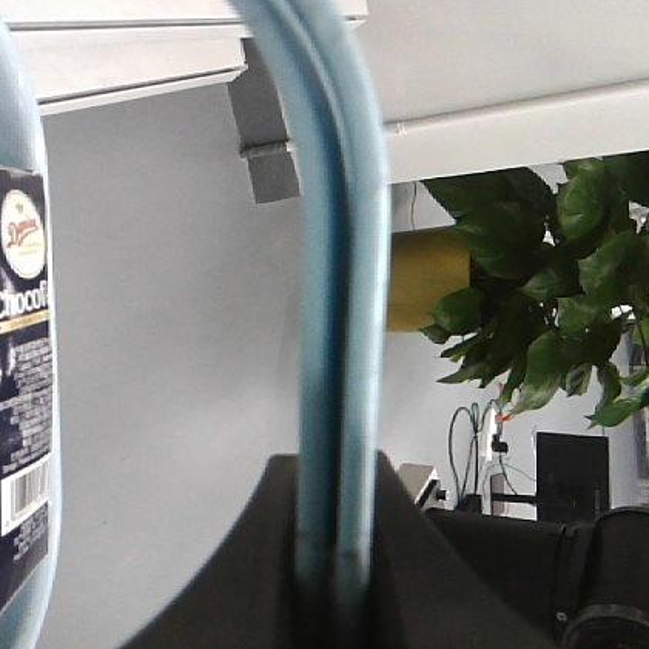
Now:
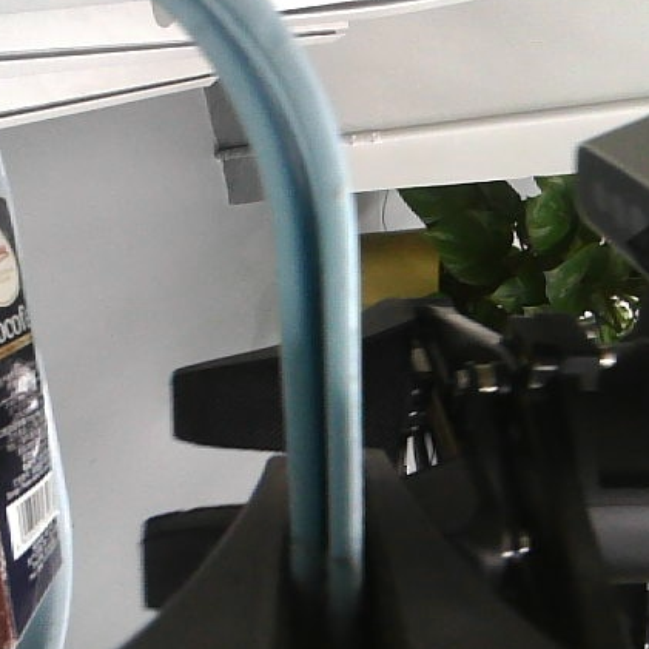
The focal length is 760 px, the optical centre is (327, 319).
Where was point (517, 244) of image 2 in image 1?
[549, 239]
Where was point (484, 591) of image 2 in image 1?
on the gripper
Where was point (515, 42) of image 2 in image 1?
[539, 25]
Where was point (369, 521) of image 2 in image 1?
on the gripper
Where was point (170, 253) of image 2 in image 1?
[196, 251]
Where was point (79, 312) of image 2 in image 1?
[107, 309]
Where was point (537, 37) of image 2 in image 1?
[561, 19]
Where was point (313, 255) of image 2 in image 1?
moved
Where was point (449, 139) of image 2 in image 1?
[474, 127]
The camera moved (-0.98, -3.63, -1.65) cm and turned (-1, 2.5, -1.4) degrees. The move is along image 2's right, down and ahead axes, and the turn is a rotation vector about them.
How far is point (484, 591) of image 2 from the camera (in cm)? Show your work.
Same point in image 1: it moves with the camera, so can't triangulate
Estimated depth ≈ 8.3 cm
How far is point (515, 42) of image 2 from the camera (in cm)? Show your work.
Same point in image 1: (539, 25)
Lens distortion: small
Corrected for the turn = (539, 25) rotated by (1, -2.5, 1.4) degrees = (512, 18)
Disparity in y = 18 - 42 = -24 px
Pixels from centre = 18 - 319 = -301 px
Depth = (focal length × move down - pixels from centre × move ahead) / disparity = (760 × (-3.63) - (-301) × (-1.65)) / (-24) = (-2758.8 - 496.65) / (-24) = -3255.45 / (-24) = 135.6 cm
